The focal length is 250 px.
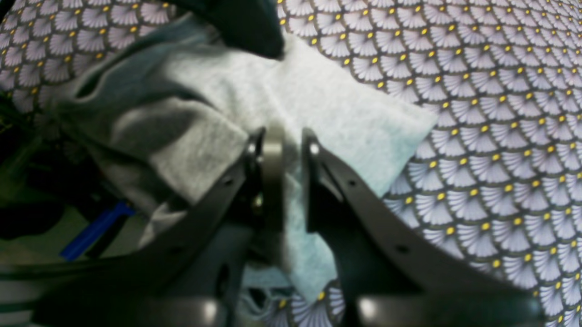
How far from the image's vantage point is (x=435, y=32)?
244 millimetres

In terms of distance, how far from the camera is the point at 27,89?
210mm

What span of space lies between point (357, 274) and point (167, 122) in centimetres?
12.7

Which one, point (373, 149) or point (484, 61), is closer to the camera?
point (373, 149)

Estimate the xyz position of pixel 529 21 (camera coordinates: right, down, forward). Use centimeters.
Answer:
(24.7, -14.9, 25.3)

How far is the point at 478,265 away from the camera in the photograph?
0.188m

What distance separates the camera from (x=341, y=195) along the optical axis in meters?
0.080

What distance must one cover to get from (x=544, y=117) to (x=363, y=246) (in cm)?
27.2

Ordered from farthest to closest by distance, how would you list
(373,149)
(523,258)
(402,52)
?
(402,52) > (523,258) > (373,149)

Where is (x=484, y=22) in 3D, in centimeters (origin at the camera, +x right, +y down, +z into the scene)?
(19.6, -14.5, 25.0)

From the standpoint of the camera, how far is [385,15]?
0.808 feet

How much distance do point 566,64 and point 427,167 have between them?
0.192 m

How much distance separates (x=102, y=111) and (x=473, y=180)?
275mm

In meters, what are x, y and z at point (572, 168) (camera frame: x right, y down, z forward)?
(0.244, 0.004, 0.211)

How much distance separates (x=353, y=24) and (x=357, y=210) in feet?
0.755

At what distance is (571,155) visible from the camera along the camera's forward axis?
0.215m

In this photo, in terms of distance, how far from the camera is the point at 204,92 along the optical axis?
0.473 feet

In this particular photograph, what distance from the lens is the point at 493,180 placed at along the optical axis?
206mm

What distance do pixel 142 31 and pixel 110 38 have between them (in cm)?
2.9

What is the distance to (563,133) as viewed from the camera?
0.220 m

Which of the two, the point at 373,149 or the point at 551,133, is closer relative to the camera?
the point at 373,149

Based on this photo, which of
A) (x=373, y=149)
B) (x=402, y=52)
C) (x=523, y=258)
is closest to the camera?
(x=373, y=149)

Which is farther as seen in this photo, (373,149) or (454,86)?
(454,86)
